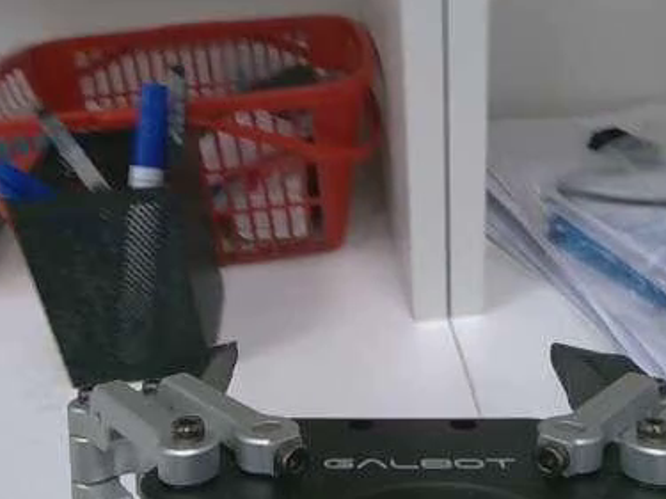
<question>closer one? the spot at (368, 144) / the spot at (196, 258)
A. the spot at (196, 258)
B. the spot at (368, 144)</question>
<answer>A. the spot at (196, 258)</answer>
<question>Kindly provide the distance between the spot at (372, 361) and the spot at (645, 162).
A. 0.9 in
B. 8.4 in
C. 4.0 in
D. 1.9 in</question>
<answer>B. 8.4 in</answer>
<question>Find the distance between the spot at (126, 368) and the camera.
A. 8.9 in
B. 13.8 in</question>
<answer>B. 13.8 in</answer>
